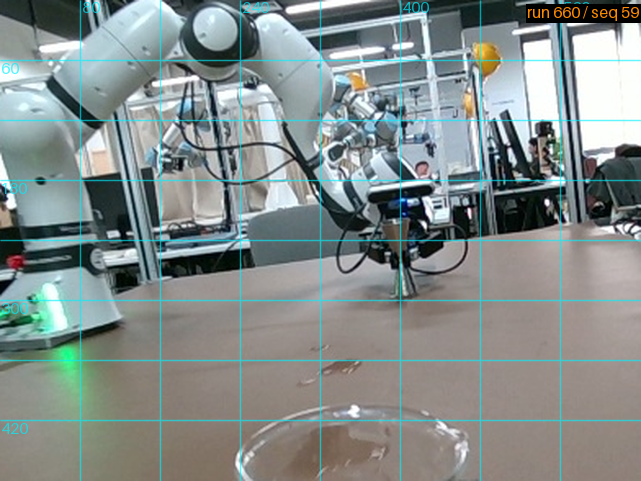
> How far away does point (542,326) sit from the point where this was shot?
About 70.0 centimeters.
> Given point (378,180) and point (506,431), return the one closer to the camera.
It looks like point (506,431) is nearer.
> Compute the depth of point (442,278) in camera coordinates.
Roughly 110.6 centimeters.
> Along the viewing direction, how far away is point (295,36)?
Looks like 115.8 centimeters.
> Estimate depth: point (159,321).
Somewhere near 115.3 centimeters.
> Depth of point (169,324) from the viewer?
110.0 centimeters.
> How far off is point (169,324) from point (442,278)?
~47.4 centimeters
